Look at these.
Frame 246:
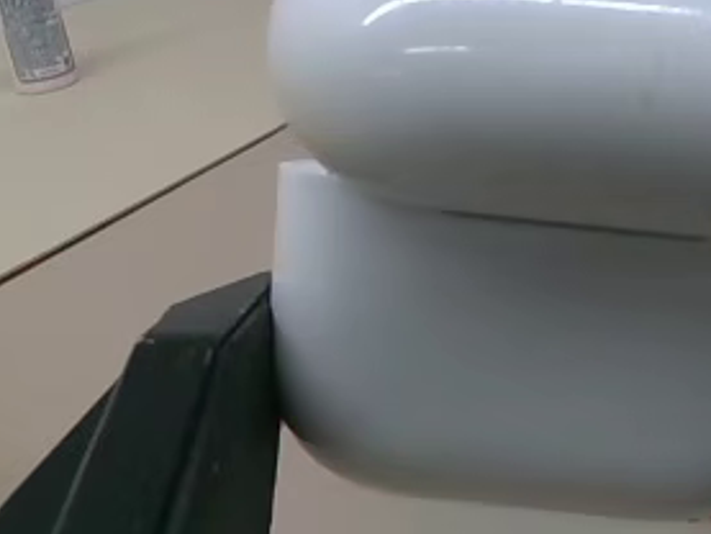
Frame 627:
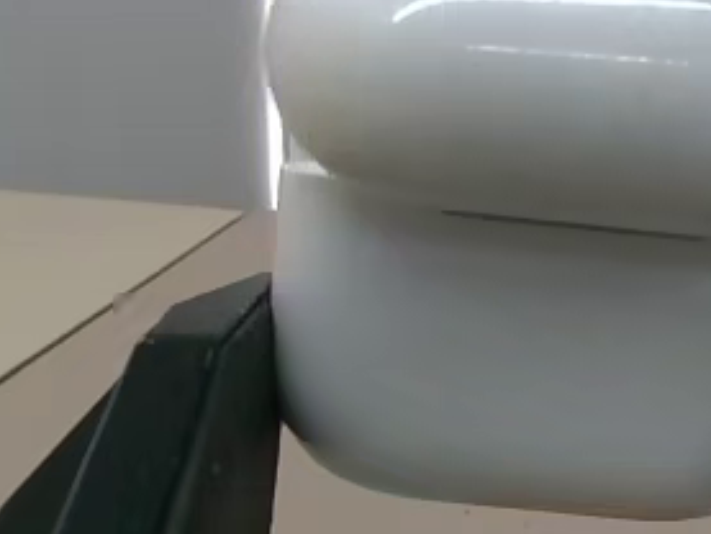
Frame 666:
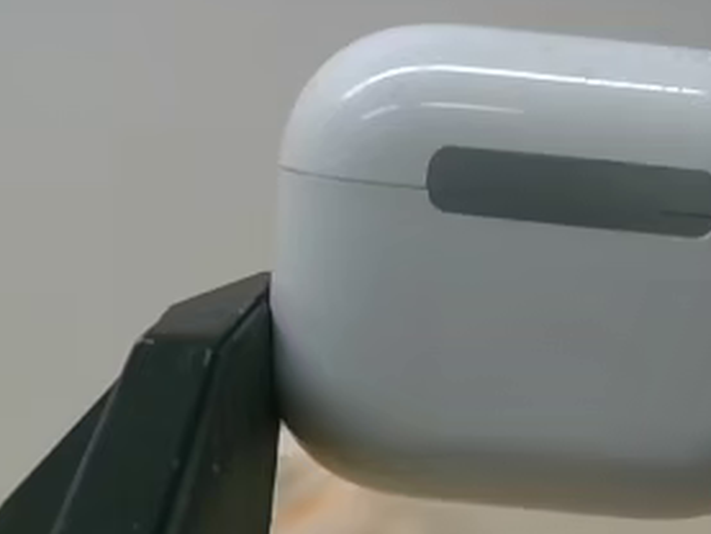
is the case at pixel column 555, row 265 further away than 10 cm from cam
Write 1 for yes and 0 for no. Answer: 0
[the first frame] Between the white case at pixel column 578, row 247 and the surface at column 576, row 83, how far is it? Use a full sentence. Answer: Measured point to point, the surface at column 576, row 83 and the white case at pixel column 578, row 247 are 1.8 cm apart.
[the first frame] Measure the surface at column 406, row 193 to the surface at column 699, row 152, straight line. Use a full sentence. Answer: From the surface at column 406, row 193 to the surface at column 699, row 152 it is 2.2 cm.
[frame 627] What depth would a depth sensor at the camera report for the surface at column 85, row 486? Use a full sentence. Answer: The distance from the camera to the surface at column 85, row 486 comes out to 6.7 cm.
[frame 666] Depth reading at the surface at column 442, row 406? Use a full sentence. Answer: The distance between the lens and the surface at column 442, row 406 is 8.8 cm.
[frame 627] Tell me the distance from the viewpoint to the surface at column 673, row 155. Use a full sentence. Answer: The estimated depth of the surface at column 673, row 155 from the camera is 7.1 cm.
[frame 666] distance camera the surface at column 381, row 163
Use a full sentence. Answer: The depth of the surface at column 381, row 163 is 8.4 cm.
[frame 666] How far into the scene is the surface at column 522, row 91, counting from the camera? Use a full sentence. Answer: The distance from the camera to the surface at column 522, row 91 comes out to 8.3 cm.
